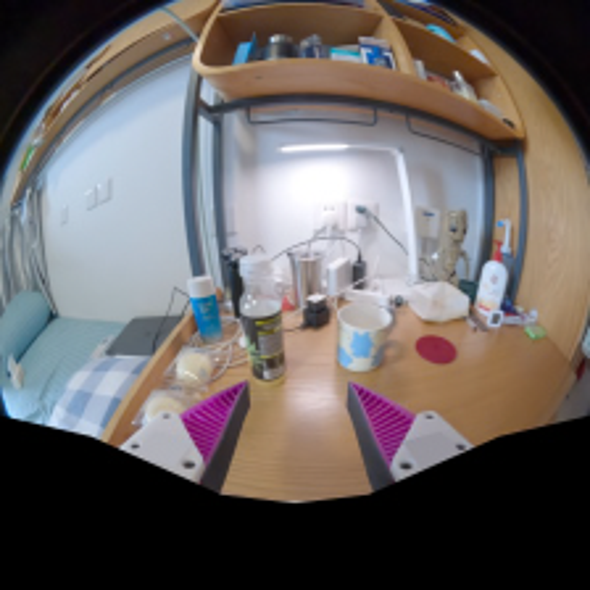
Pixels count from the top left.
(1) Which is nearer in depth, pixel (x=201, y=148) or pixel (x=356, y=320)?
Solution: pixel (x=356, y=320)
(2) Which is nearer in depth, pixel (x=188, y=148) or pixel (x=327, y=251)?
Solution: pixel (x=188, y=148)
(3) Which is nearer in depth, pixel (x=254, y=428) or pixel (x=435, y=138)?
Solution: pixel (x=254, y=428)
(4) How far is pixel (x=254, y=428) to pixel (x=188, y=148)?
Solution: 474 millimetres
